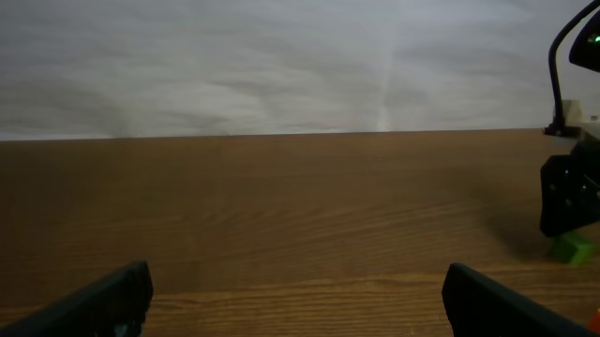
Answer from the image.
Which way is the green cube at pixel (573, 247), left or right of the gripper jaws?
Right, I think.

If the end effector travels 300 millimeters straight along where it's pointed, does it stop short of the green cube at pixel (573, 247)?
no

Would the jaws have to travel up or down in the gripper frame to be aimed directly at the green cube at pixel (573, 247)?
Shift down.

